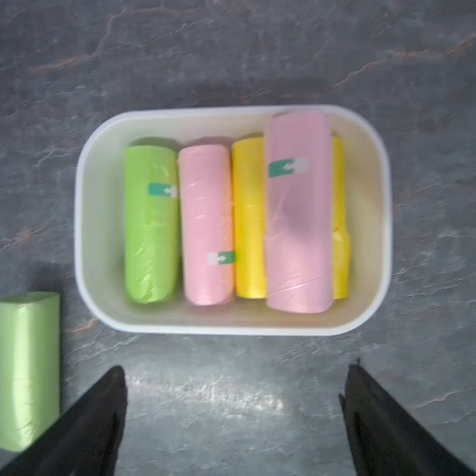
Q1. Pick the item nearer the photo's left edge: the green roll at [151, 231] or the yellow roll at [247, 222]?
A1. the green roll

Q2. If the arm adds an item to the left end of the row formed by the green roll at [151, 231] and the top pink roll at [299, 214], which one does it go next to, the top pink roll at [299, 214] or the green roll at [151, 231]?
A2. the green roll

